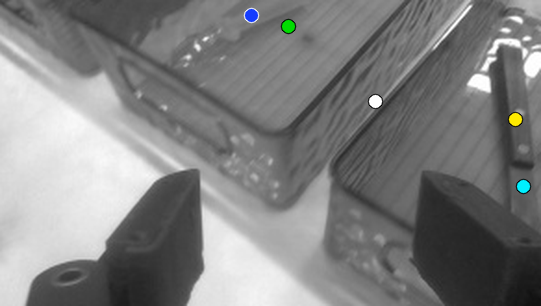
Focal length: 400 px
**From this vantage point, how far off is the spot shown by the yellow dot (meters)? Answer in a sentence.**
The picture puts the spot shown by the yellow dot at a depth of 0.253 m.

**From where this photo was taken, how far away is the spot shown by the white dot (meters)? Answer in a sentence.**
The z-distance from the camera to the spot shown by the white dot is 0.268 m.

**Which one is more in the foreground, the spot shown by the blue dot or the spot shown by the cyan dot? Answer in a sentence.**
Of the spot shown by the blue dot and the spot shown by the cyan dot, nearest the camera position is the spot shown by the cyan dot.

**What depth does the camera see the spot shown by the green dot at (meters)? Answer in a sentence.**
The estimated depth of the spot shown by the green dot from the camera is 0.322 m.

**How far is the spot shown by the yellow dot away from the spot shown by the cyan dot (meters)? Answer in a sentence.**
In the real scene, the spot shown by the yellow dot and the spot shown by the cyan dot are separated by 0.045 m, point to point.

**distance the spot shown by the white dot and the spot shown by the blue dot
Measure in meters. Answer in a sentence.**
A string stretched from the spot shown by the white dot to the spot shown by the blue dot would measure 0.117 m.

